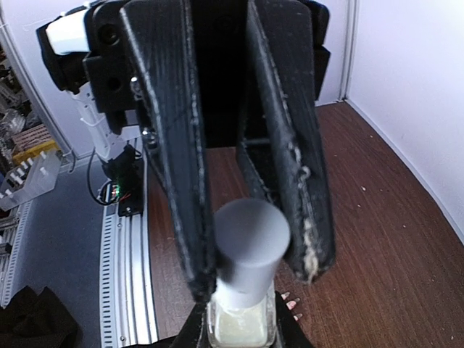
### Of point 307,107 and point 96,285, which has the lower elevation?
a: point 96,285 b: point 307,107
a

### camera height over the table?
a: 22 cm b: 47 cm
b

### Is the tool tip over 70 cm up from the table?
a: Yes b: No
b

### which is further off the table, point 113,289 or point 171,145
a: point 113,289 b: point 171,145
b

